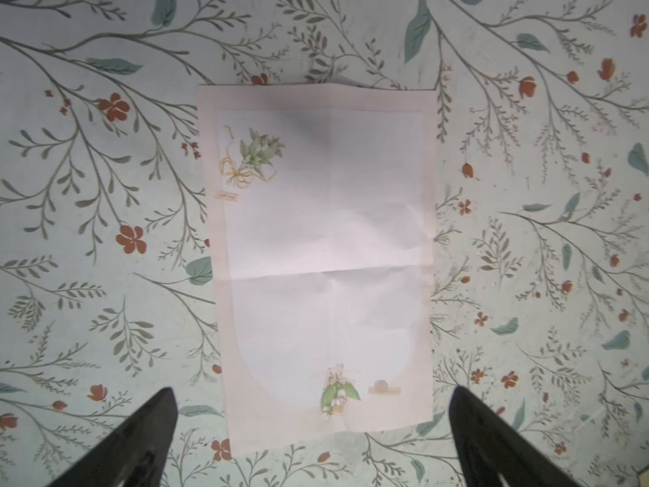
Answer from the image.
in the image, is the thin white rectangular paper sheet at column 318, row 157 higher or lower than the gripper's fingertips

higher

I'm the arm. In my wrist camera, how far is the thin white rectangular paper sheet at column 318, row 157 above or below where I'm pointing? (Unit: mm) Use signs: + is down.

-53

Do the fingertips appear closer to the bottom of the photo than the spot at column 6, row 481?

no

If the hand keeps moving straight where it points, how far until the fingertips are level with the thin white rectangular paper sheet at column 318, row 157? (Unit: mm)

138

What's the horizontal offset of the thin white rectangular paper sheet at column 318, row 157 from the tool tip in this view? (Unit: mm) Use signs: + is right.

7

